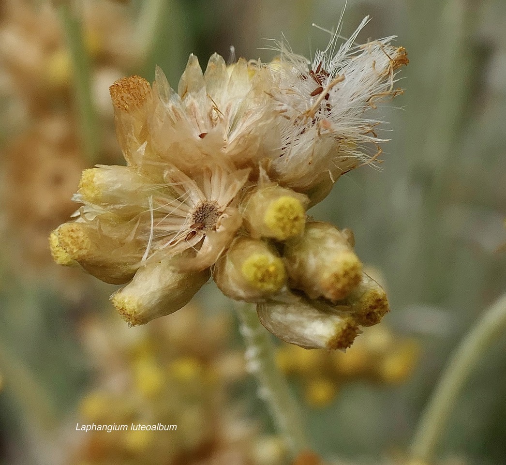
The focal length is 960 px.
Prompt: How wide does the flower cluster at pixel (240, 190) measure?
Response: ~1.2cm

